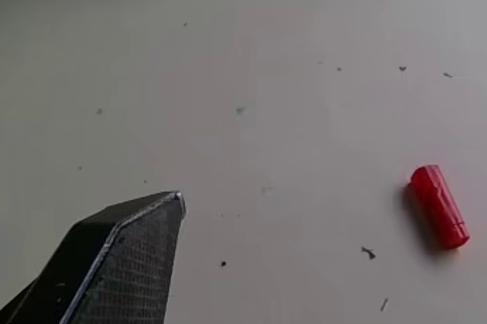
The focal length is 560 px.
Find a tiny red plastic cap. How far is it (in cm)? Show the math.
Location: (438, 207)
Opposite edges: (419, 168), (457, 247)
Span in pixels = √((457 − 419)² + (247 − 168)²) = 88 px
Physical span ≈ 3.5 cm
Depth = focal length × physical span ÷ span in pixels = 560 × 3.5 ÷ 88 = 22.3 cm
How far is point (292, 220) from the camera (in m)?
0.214
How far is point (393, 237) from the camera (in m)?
0.216
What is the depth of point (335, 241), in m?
0.212
